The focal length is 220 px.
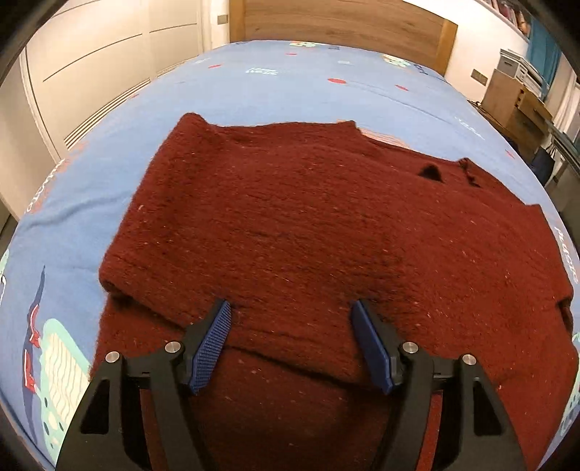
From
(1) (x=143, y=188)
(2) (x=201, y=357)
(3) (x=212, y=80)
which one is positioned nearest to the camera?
(2) (x=201, y=357)

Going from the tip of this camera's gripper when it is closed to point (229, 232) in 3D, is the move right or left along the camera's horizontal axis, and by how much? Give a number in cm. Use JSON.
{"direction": "left", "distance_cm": 3.6}

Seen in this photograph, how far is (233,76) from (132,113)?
0.28m

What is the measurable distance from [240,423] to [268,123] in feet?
1.07

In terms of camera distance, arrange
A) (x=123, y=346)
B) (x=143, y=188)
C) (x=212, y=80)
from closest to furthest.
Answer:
(x=123, y=346) < (x=143, y=188) < (x=212, y=80)

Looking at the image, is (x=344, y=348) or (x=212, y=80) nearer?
(x=344, y=348)

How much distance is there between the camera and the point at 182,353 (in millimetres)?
66

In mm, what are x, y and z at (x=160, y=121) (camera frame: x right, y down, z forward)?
(-236, -221, 309)

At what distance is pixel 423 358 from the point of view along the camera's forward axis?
0.198 ft

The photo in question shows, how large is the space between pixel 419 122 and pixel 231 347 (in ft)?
1.57

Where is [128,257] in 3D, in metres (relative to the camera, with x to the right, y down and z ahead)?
(-0.094, 0.008, 0.103)

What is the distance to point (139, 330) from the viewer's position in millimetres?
100

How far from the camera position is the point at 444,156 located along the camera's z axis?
277mm

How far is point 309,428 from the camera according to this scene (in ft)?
0.26

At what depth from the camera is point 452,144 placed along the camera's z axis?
1.038 feet

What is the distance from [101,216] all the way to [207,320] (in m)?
0.22

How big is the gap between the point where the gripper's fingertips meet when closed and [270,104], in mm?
333

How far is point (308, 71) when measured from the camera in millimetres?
486

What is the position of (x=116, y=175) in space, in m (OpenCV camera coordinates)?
(-0.239, -0.093, 0.226)

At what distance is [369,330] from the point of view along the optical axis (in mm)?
85

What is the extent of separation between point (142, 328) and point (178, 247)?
0.05 meters

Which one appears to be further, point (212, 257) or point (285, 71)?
point (285, 71)

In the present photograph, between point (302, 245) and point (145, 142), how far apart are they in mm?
317

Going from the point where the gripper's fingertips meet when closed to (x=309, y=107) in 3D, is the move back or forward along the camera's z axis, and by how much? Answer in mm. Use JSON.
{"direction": "forward", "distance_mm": 191}

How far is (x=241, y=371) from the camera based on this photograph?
0.294 ft

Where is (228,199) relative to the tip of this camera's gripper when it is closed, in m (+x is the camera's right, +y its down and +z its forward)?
(-0.040, -0.064, 0.009)
